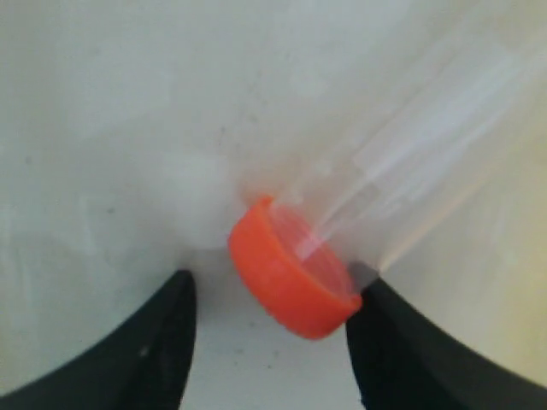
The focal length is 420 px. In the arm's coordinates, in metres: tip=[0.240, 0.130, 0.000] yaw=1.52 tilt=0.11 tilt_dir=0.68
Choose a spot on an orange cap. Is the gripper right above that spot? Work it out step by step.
Orange cap: pixel (287, 285)
Where the gripper would land: (269, 293)
Error right in the image ≈ 0.001 m
Error up in the image ≈ 0.024 m
Image right, in the arm's axes = (cos(yaw), sin(yaw)) = (cos(1.52), sin(1.52)) = (0.051, 0.999)
Image up, in the arm's axes = (-sin(yaw), cos(yaw)) = (-0.999, 0.051)
Move = error right × image right + error up × image up = 0.001 × (0.051, 0.999) + 0.024 × (-0.999, 0.051) = (-0.024, 0.002) m
New position = tip + move = (0.240, 0.130) + (-0.024, 0.002) = (0.216, 0.132) m
Distance to move = √((-0.024)² + 0.002²) = 0.024 m
Lined up (within 0.02 m)? 0.024 ≥ 0.02, so no
